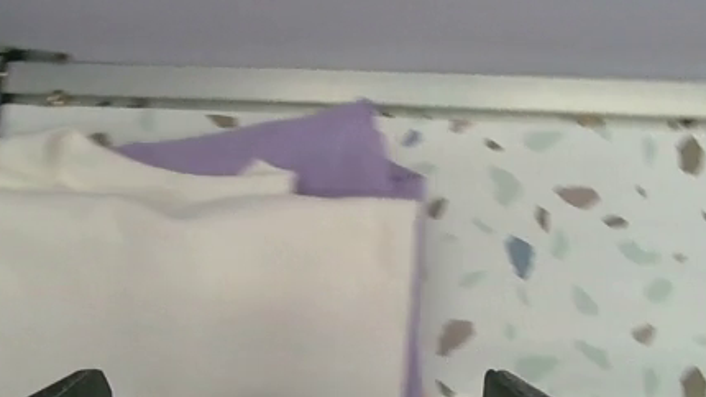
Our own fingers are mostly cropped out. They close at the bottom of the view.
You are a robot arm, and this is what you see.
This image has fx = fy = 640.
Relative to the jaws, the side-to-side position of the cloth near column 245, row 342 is 2.6 cm left.
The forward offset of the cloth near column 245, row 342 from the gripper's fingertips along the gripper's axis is 8.2 cm.
